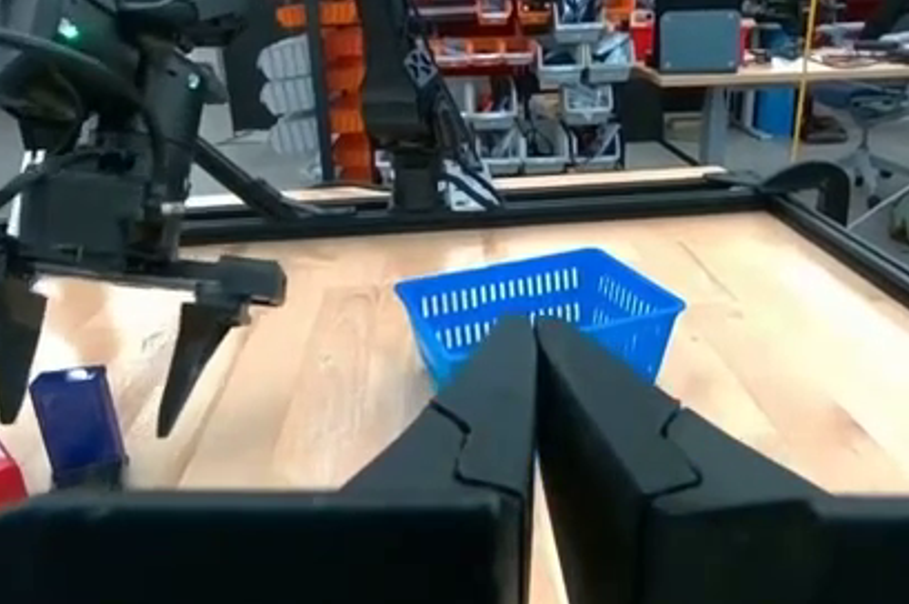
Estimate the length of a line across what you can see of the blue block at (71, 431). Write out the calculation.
Actual size: about 3.6 cm
Edge pixels: (42, 438), (115, 421)
Size in pixels = sqrt((115 - 42)^2 + (438 - 421)^2) = 75 px
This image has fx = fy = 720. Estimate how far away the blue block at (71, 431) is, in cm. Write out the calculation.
Depth = focal length * actual size / size in pixels = 720 * 3.6 / 75 = 34.6 cm
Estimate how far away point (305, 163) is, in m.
2.727
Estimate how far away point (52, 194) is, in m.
0.327
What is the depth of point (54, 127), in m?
0.356
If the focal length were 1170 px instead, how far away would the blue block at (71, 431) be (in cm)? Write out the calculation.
Depth = focal length * actual size / size in pixels = 1170 * 3.6 / 75 = 56.2 cm
